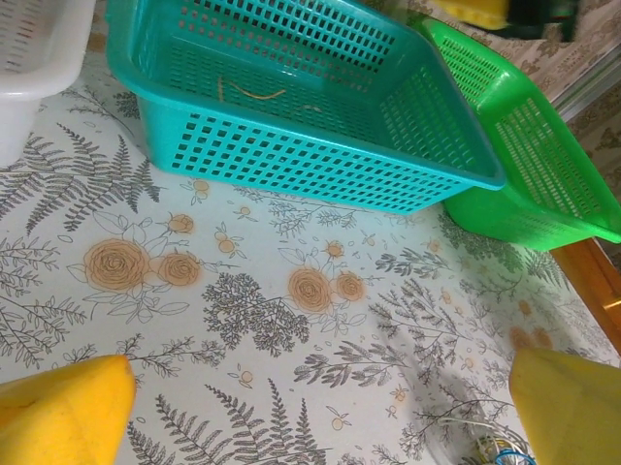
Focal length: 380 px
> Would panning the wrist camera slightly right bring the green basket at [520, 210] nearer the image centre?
yes
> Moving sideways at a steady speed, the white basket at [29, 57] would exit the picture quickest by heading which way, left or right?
left
